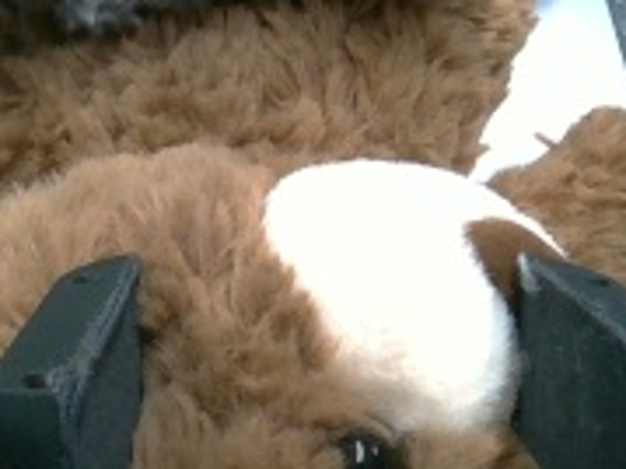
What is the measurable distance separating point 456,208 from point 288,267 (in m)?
0.03

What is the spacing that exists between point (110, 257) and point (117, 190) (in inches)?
0.57

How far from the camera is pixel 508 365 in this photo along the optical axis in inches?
3.74

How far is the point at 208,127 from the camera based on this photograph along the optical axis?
15.3cm

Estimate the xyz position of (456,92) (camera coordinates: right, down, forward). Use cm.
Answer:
(3.1, -3.1, 16.9)

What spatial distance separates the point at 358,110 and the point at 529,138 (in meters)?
0.10

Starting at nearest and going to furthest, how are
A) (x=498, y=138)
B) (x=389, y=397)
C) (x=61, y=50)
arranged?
(x=389, y=397) → (x=61, y=50) → (x=498, y=138)

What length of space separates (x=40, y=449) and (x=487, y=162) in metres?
0.20

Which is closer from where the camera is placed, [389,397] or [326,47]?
[389,397]

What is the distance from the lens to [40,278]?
100 mm

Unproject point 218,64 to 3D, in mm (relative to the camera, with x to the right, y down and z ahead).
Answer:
(-19, -34, 154)

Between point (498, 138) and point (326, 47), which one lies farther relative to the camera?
point (498, 138)

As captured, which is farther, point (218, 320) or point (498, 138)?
point (498, 138)

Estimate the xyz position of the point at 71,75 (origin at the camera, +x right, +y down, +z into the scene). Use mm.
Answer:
(-50, -33, 155)

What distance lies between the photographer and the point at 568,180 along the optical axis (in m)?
0.18

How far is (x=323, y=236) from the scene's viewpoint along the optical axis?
0.10 meters

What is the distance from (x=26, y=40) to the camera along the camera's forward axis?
15.5cm

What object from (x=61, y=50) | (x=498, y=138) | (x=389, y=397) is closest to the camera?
(x=389, y=397)

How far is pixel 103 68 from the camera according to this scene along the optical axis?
0.508ft

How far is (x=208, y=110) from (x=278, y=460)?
0.09 m

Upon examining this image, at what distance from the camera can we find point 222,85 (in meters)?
0.15

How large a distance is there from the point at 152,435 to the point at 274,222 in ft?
0.11

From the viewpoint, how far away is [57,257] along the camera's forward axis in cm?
10.3
